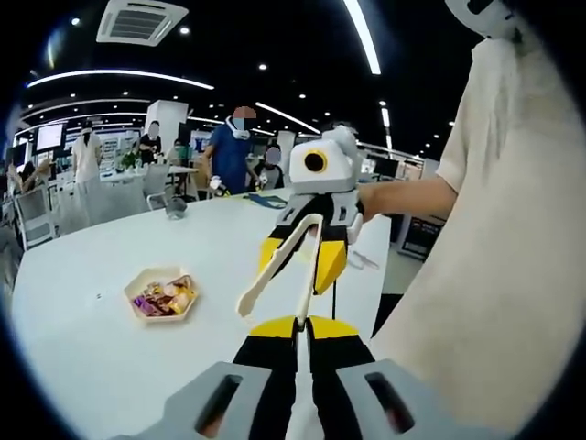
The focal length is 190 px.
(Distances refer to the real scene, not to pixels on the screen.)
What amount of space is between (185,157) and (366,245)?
12.911 ft

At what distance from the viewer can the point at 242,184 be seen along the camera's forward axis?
5.330 feet

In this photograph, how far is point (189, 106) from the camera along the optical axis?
4417 mm

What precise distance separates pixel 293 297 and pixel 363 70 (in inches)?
142.53

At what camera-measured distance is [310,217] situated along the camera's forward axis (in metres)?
0.196

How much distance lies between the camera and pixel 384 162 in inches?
140.10

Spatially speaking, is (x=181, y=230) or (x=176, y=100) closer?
(x=181, y=230)

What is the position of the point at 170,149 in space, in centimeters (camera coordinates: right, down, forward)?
(-270.3, -159.1, 323.4)

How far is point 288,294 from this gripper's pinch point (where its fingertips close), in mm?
418

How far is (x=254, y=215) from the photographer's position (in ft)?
3.594

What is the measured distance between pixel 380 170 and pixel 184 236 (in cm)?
389.7

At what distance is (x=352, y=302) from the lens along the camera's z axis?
0.521 m

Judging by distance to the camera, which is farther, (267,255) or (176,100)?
(176,100)

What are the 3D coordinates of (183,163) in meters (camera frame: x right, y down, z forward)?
(-2.392, -1.279, 3.388)

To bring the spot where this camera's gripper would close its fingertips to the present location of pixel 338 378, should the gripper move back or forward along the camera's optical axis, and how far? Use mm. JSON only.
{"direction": "back", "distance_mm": 75}

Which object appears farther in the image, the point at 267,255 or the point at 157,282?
the point at 157,282

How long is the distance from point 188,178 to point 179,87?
279.0 centimetres

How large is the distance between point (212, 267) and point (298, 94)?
4.836m

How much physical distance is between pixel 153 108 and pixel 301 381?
6.429 meters

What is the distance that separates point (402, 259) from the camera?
260.3 cm

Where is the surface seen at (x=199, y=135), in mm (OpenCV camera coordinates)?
(-3012, -2725, 4880)

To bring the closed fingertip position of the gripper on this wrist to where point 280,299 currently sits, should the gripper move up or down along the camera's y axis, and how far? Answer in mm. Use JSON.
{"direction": "down", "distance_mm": 149}

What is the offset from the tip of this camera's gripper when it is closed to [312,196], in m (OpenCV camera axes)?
(0.020, -0.085, 0.113)

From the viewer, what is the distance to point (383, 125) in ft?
15.370

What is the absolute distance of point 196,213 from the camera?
38.43 inches

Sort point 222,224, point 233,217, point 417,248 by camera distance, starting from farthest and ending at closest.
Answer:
point 417,248 > point 233,217 > point 222,224

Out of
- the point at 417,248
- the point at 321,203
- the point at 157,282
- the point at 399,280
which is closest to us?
the point at 321,203
